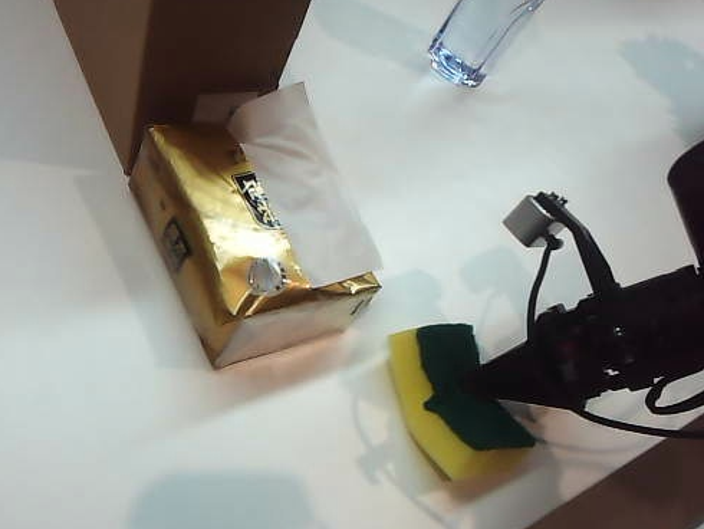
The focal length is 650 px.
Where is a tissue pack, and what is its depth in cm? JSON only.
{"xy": [249, 296], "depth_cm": 34.7}
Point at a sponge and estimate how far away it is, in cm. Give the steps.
Position in the image: (466, 433)
Opposite edges: (412, 330), (492, 471)
Size in the image = √((492 - 412)² + (471 - 330)²) = 162 px
Physical size ≈ 10.6 cm
Distance from the camera = focal length · physical size / size in the image = 650 · 10.6 / 162 = 42.5 cm
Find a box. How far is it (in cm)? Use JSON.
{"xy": [153, 49], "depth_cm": 34.0}
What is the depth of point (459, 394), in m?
0.429
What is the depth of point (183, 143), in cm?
37.5
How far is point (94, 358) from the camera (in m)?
0.357
